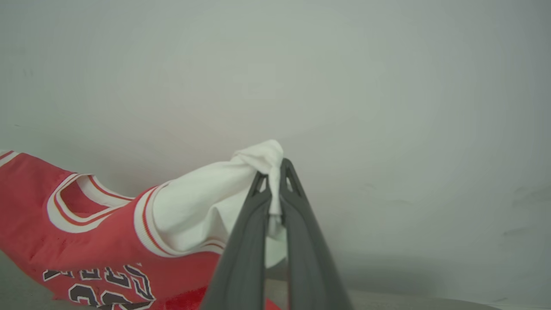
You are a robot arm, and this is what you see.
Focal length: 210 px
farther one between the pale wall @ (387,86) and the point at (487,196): The point at (487,196)
